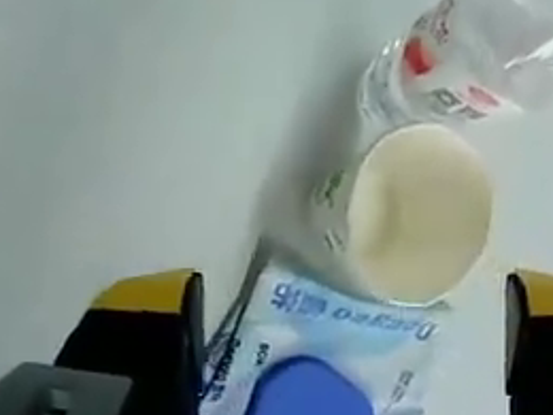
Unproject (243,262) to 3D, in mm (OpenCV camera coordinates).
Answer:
(-18, 30, 236)

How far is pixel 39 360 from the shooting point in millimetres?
212

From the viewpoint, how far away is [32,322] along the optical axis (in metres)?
0.212

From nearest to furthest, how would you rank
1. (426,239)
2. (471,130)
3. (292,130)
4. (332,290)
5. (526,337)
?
1. (526,337)
2. (426,239)
3. (332,290)
4. (292,130)
5. (471,130)

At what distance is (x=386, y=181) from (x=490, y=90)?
89 mm

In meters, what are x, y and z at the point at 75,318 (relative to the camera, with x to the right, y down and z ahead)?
(-0.106, 0.065, 0.217)

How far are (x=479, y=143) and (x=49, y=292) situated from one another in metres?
0.270

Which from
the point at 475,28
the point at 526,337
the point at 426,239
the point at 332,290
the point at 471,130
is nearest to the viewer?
the point at 526,337

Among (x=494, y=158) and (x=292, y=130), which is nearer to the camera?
(x=292, y=130)

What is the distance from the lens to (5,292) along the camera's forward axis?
0.209m

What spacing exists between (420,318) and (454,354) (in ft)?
0.210

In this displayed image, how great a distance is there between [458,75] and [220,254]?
147 mm

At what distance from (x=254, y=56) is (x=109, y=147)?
0.094 m

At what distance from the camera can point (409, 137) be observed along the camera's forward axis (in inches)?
6.84

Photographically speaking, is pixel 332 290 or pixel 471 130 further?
pixel 471 130

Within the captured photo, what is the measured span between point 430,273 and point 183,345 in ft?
0.401

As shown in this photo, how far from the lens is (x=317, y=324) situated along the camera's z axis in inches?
9.15

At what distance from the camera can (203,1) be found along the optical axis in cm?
23.1

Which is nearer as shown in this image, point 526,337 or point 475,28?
point 526,337

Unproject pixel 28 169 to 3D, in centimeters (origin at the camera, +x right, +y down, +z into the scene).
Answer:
(-13.1, -1.1, 21.2)

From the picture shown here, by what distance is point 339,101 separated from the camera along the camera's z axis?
247 millimetres

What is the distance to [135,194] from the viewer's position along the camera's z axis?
225 mm

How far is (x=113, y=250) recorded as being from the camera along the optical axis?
22.2 centimetres
